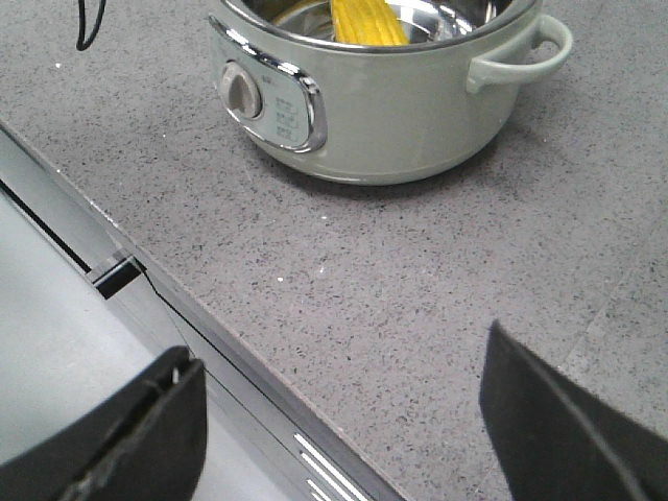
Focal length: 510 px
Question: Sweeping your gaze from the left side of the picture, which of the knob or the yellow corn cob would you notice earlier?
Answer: The knob

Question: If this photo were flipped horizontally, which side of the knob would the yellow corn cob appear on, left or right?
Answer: Left

